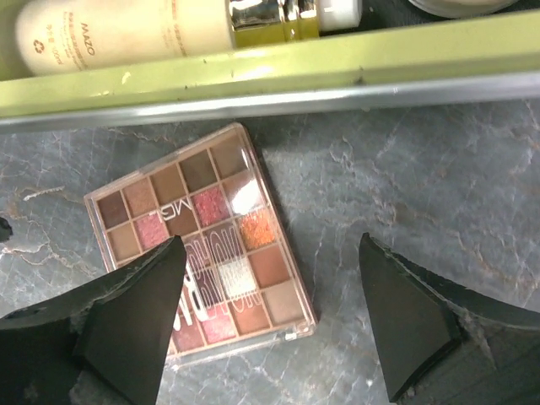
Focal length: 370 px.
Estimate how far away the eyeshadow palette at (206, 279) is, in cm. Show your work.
Real size ≈ 10.9 cm
Edges: (161, 158), (233, 352)
Apparent size = sqrt((233 - 161)^2 + (352 - 158)^2) = 207 px
Depth = focal length * real size / apparent size = 370 * 10.9 / 207 = 19.5 cm
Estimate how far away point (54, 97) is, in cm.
13.6
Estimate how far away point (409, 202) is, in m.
0.164
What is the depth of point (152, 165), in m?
0.192
